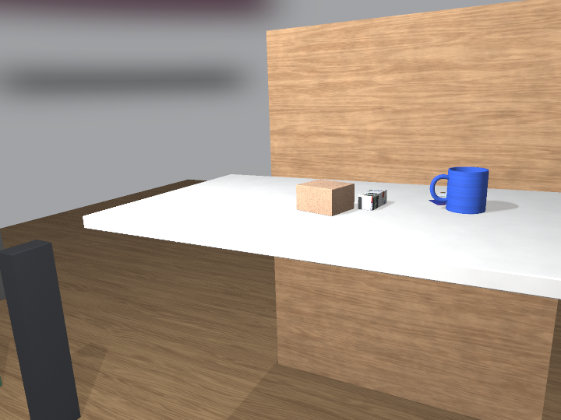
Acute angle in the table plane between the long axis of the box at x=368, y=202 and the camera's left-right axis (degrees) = 54
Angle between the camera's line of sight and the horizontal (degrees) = 14
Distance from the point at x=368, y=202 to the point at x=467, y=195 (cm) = 20
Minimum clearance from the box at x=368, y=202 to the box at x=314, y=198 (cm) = 1
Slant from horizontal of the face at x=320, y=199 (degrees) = 90
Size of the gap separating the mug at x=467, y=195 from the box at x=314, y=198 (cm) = 16
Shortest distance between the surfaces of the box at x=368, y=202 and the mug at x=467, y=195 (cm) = 10
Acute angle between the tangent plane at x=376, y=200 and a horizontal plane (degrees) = 89
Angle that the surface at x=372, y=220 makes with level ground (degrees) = 0
